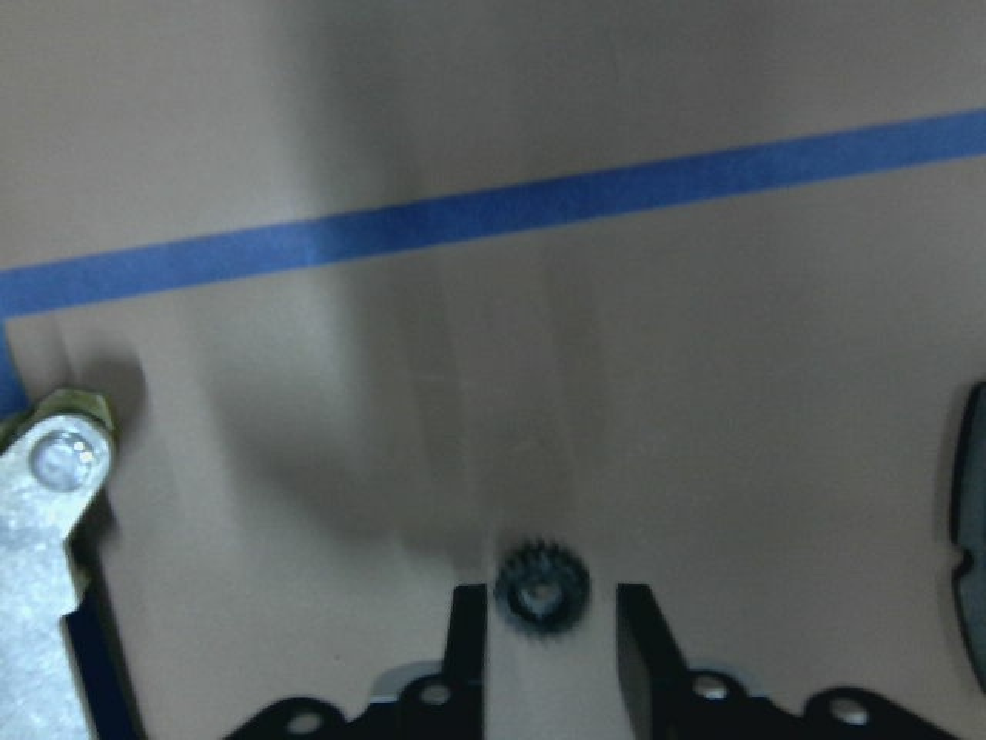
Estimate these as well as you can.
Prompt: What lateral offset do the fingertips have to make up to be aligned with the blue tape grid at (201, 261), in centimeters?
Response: left: 7.2 centimeters

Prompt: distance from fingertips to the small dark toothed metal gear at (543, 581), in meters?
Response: 0.012 meters

